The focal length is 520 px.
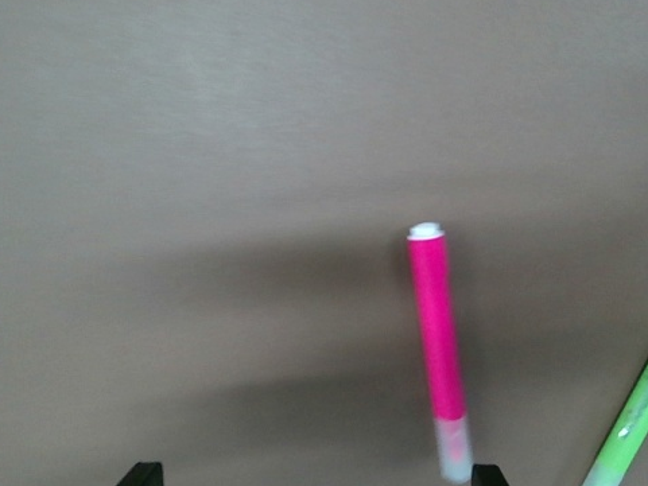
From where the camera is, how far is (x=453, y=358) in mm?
245

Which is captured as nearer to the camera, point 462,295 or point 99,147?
point 99,147

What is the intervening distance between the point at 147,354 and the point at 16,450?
0.08 m

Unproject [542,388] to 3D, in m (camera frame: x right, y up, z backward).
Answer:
(0.113, -0.076, -0.261)

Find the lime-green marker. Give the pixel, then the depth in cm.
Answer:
(644, 407), 25.6 cm

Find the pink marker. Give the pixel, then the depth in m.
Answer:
(437, 349), 0.243 m

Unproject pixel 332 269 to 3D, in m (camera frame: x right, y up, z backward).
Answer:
(0.004, -0.013, -0.244)

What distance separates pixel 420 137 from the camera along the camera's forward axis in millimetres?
238

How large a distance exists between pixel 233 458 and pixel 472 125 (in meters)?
0.20

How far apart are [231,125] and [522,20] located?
137mm

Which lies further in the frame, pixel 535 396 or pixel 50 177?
pixel 535 396

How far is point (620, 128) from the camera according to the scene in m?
0.24

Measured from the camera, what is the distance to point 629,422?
259mm

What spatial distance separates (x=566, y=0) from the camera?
0.764 feet

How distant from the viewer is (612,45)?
23.7 cm

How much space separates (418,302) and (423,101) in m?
0.09

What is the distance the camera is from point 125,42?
8.81 inches

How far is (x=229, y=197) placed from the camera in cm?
23.6
